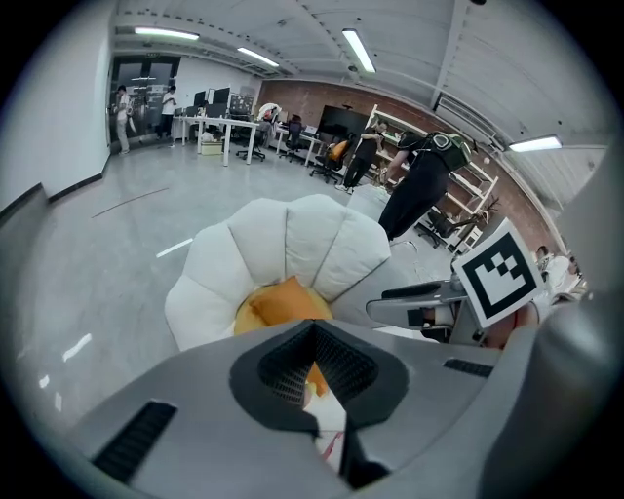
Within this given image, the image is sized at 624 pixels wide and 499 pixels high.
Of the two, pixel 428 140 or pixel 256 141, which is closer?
pixel 428 140

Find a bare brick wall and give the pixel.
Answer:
(302, 98)

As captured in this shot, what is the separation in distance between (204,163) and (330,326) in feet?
9.94

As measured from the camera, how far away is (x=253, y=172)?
7.111 ft

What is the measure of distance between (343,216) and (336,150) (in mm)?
2709

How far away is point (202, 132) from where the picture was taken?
208.4 cm

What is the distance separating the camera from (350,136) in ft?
8.15

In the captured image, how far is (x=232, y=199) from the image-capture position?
1.43 m

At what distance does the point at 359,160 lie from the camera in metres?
2.41

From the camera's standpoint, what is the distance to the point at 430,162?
91.9cm

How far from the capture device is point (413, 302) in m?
0.13

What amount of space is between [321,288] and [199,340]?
47.6 cm

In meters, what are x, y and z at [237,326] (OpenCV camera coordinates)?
(-0.247, 0.261, 0.428)

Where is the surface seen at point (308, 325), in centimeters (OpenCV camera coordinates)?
(-0.2, 5.5, 9.8)

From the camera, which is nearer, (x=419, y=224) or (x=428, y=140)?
(x=428, y=140)

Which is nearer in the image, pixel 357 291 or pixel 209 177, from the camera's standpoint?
pixel 357 291

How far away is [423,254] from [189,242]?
2.78 metres

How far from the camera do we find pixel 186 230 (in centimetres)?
93.1
